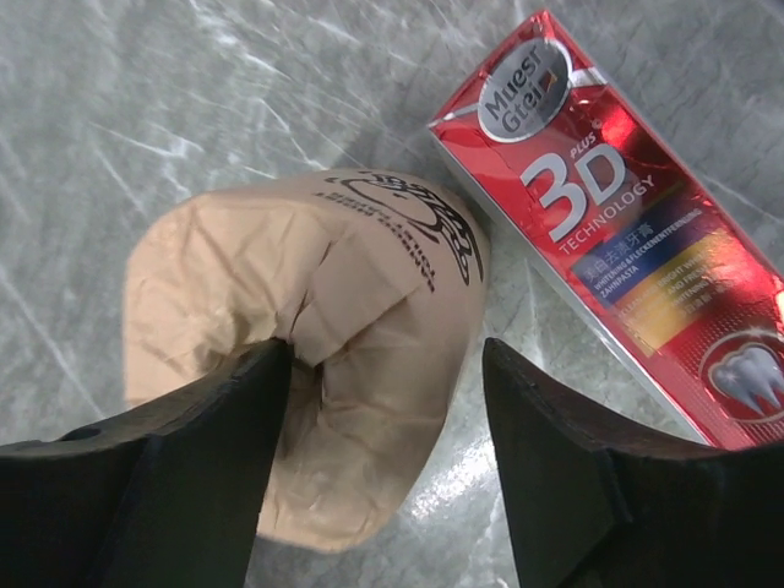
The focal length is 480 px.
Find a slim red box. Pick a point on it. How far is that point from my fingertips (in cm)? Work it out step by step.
Where the fingertips would meet: at (384, 351), depth ~ 14.9 cm
Slim red box: at (630, 238), depth ~ 16.9 cm
Ahead = object depth - fingertip depth = 16.9 - 14.9 = 2.0 cm
Right of the fingertips ~ 8.6 cm
Down from the fingertips ~ -3.7 cm
Straight-line distance = sqrt(ahead**2 + right**2 + down**2) = sqrt(2.0**2 + 8.6**2 + (-3.7)**2) = 9.6 cm
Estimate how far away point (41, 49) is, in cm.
25.1
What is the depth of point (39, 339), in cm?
29.9
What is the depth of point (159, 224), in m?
0.128
